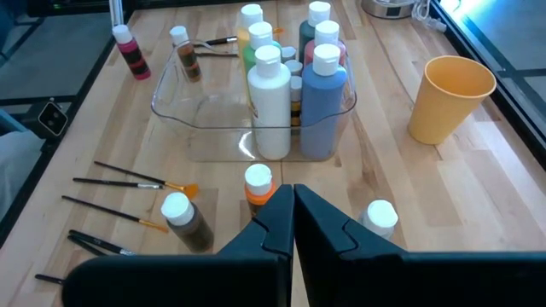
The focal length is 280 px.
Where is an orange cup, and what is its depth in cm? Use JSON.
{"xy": [448, 97], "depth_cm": 32.7}
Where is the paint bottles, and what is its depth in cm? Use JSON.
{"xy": [272, 101], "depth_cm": 31.1}
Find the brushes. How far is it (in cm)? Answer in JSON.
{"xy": [124, 183], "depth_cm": 39.5}
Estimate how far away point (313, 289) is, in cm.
7.9
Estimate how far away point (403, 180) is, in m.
0.38
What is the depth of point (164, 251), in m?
0.34
